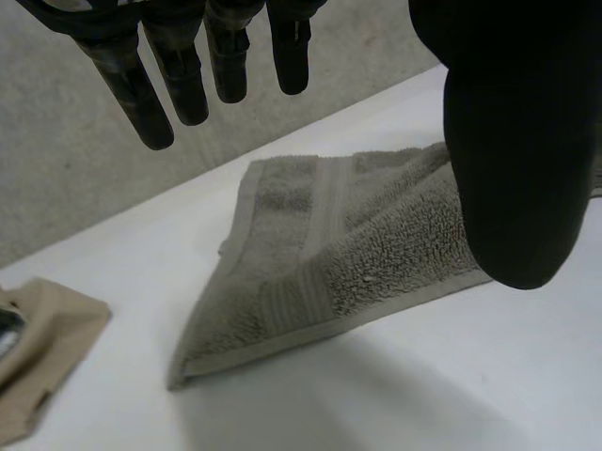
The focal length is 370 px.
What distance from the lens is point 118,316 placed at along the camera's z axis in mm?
284

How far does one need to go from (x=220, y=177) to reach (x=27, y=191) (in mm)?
286

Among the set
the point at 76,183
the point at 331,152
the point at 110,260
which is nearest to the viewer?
the point at 110,260

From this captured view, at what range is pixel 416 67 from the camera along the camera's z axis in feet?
2.799

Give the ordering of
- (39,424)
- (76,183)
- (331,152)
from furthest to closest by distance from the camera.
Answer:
(76,183), (331,152), (39,424)

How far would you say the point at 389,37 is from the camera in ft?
2.620

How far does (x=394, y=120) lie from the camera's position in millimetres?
532

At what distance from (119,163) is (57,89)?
13.1 cm

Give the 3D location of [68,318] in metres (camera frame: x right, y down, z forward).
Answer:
(-0.169, 0.065, 0.264)

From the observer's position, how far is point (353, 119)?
0.641 metres

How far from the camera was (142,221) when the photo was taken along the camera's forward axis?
0.512m

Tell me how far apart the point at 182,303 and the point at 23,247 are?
0.447m

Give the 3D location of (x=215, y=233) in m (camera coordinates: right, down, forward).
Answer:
(-0.087, 0.005, 0.375)

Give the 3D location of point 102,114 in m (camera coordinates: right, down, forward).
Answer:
(-0.313, -0.180, 0.574)

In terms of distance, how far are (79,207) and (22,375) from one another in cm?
41.0

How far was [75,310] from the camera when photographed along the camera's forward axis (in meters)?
0.269

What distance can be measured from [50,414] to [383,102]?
659mm

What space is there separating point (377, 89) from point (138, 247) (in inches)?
24.71

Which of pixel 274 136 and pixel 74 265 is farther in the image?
pixel 274 136

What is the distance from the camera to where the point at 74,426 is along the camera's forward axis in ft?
0.649

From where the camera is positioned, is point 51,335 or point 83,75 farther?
point 83,75

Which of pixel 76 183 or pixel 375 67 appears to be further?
pixel 375 67

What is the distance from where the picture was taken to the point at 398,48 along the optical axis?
2.678 feet
